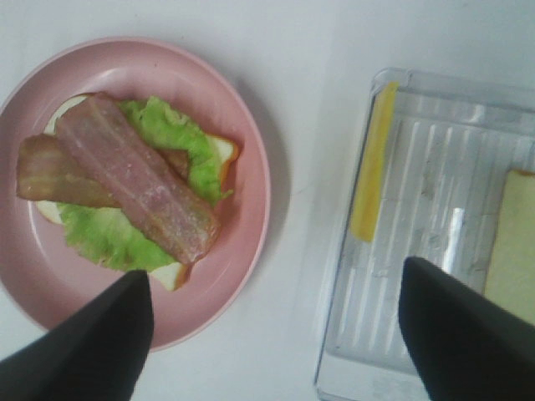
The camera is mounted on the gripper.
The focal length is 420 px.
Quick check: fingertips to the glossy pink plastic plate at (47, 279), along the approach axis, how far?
Something like 16.4cm.
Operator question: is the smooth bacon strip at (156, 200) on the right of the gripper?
No
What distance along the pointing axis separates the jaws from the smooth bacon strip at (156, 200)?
15.0cm in the pointing direction.
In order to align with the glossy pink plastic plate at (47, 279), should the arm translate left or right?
The glossy pink plastic plate at (47, 279)? left.
